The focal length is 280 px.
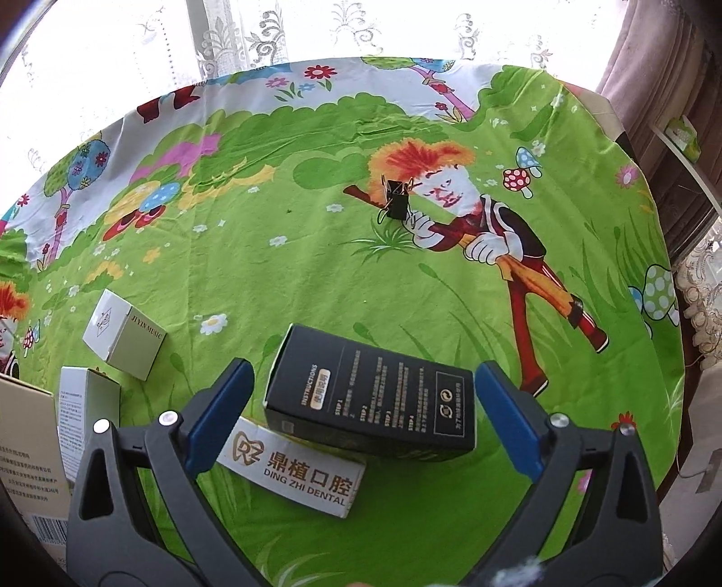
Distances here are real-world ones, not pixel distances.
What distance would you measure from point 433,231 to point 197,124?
32.6cm

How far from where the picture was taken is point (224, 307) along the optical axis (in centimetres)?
16.6

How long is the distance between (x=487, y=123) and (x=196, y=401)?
0.360 metres

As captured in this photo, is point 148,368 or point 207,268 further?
point 207,268

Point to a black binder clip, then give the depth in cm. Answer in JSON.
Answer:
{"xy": [397, 199], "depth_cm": 19.5}

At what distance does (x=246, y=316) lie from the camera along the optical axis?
0.537 feet

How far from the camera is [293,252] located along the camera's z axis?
7.50 inches

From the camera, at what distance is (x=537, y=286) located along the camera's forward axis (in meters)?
0.180

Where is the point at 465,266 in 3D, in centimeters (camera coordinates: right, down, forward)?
(7.0, -1.0, 18.7)

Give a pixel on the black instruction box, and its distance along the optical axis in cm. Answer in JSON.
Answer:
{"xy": [375, 398], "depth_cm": 10.2}

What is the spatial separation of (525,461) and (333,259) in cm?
16.1

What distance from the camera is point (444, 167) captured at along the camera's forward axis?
247 millimetres

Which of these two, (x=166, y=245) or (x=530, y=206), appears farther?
(x=530, y=206)

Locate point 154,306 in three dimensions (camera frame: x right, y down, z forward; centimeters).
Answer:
(-15.9, 2.0, 16.4)

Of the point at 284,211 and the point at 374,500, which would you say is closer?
the point at 374,500

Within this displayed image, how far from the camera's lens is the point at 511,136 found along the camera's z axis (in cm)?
24.1

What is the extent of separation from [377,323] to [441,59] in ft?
1.438

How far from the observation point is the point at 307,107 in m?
0.286

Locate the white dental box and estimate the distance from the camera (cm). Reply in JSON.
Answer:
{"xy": [293, 472], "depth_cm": 10.4}

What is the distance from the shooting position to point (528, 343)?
0.156m

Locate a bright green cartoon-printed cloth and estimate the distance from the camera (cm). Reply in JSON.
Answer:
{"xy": [280, 271], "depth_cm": 18.2}
